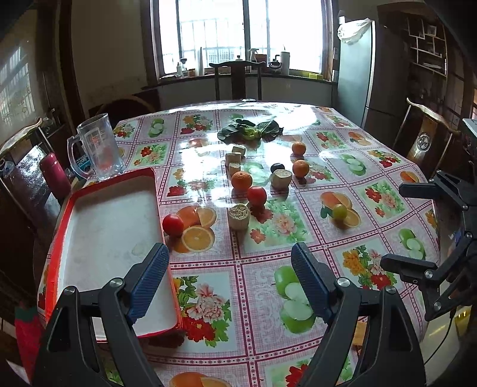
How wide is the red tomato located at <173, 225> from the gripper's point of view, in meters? 0.031
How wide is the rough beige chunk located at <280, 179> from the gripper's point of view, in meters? 0.039
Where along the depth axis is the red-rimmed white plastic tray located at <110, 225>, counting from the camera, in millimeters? 266
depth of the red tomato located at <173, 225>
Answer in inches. 9.5
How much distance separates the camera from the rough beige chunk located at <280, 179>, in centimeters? 30.7
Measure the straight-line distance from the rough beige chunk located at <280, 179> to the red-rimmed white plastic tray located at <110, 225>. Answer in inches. 12.1
